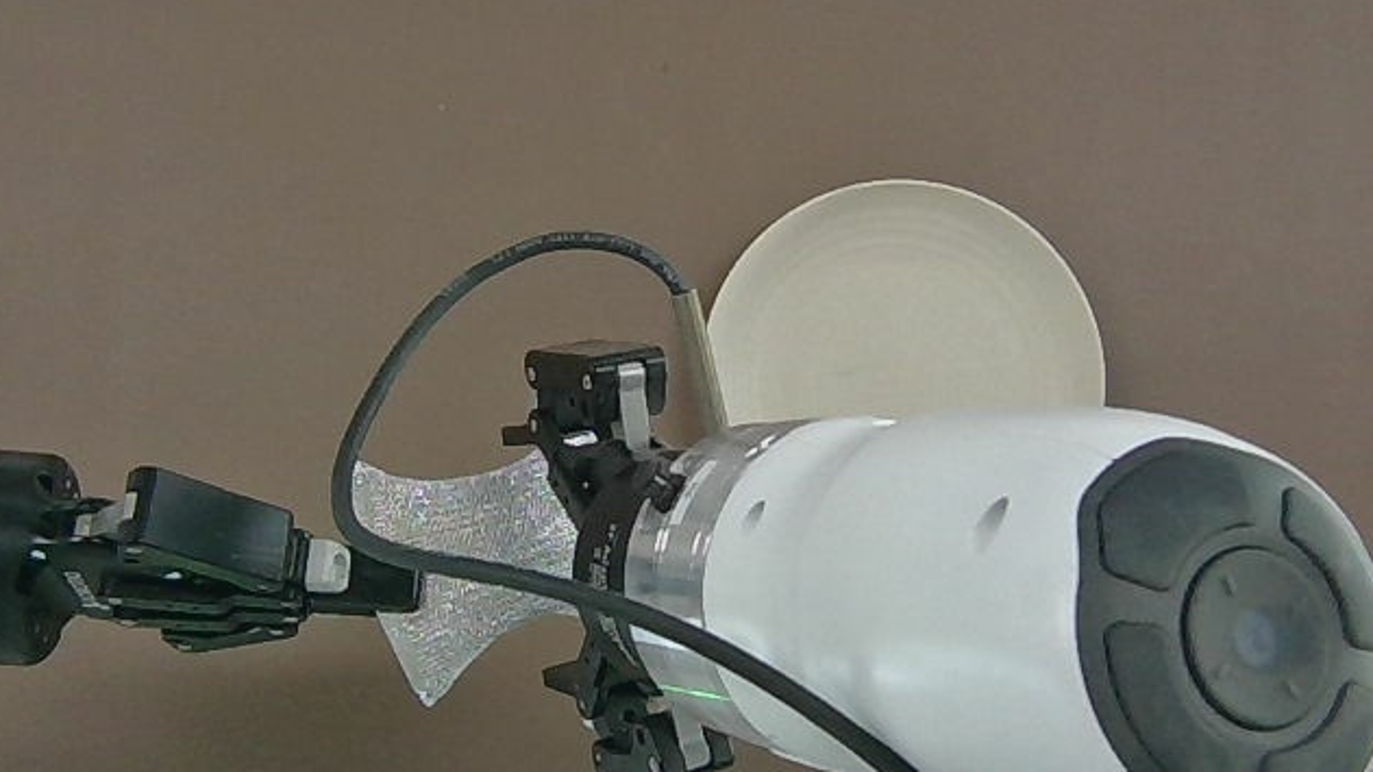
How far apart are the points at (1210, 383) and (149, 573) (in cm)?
60.7
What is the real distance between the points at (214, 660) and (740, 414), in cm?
32.9
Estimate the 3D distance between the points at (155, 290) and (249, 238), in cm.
6.2
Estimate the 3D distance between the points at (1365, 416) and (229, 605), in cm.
65.2
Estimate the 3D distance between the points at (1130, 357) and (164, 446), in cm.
55.6
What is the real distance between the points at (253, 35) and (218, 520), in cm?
47.6
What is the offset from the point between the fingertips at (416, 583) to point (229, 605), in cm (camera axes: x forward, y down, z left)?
-2.5, 0.4, 6.1
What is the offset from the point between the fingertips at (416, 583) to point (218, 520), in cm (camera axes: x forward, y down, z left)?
-4.7, -2.7, 5.8
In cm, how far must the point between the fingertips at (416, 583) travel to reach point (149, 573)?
9.2
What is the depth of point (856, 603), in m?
0.300
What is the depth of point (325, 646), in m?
0.842
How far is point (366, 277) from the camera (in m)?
0.871
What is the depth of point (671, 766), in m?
0.478
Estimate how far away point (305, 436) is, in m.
0.850
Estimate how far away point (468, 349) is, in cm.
86.0
